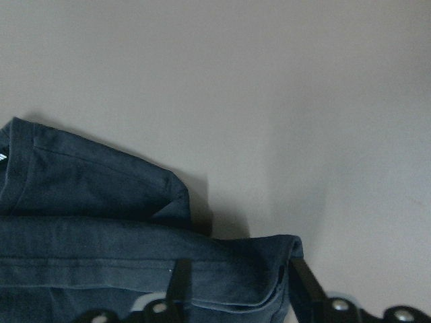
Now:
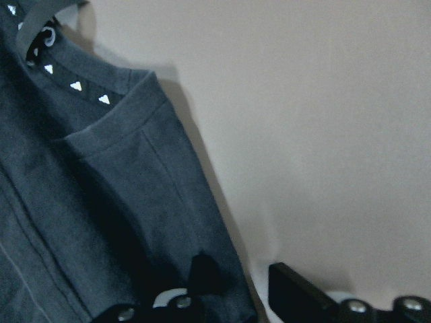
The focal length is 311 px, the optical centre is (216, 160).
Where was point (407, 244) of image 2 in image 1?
out of view
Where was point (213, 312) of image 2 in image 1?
out of view
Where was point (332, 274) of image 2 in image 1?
out of view
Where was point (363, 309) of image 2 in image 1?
on the gripper
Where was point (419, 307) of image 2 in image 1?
on the gripper
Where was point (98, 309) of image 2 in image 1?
out of view
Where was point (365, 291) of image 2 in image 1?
out of view
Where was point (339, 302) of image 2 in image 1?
on the gripper
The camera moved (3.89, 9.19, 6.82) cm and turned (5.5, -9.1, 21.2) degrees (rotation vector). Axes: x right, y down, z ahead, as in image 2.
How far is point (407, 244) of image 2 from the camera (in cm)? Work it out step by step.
Match in image 1: out of view, so can't triangulate
Depth ≈ 12.3 cm
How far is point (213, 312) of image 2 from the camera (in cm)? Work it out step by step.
Match in image 1: out of view, so can't triangulate
Depth ≈ 15.1 cm
